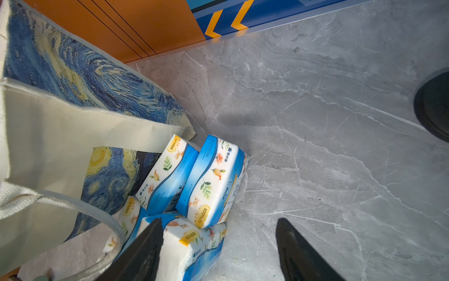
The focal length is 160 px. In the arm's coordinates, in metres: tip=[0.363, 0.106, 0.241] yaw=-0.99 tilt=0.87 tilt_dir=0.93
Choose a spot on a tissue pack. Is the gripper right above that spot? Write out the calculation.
Tissue pack: pixel (212, 184)
Going straight down, the gripper lands at: (265, 206)
Offset right in the image ≈ -0.070 m
Offset up in the image ≈ 0.033 m
Image right, in the arm's axes = (cos(yaw), sin(yaw)) = (cos(-0.99), sin(-0.99)) = (0.549, -0.836)
Image up, in the arm's axes = (-sin(yaw), cos(yaw)) = (0.836, 0.549)
Move = offset right × image right + offset up × image up = -0.070 × (0.549, -0.836) + 0.033 × (0.836, 0.549) = (-0.011, 0.077) m
Goal = tip + move = (0.363, 0.106) + (-0.011, 0.077) = (0.352, 0.183) m
Distance to move = √((-0.011)² + 0.077²) = 0.078 m
Lined up (within 0.02 m)? 0.078 ≥ 0.02, so no
